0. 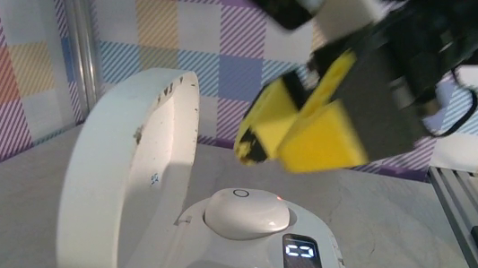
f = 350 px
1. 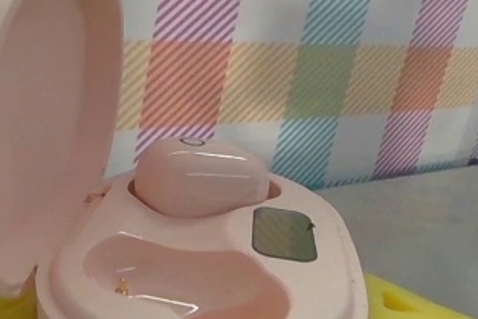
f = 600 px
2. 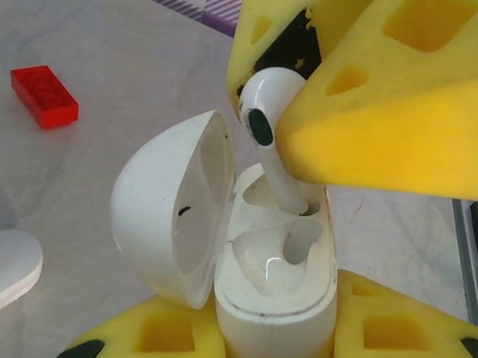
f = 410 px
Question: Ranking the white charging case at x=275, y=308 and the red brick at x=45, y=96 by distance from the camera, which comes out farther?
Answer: That would be the red brick.

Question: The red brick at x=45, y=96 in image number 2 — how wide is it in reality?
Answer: About 3.7 cm across.

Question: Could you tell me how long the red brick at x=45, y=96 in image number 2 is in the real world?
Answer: My estimate is 6.6 cm.

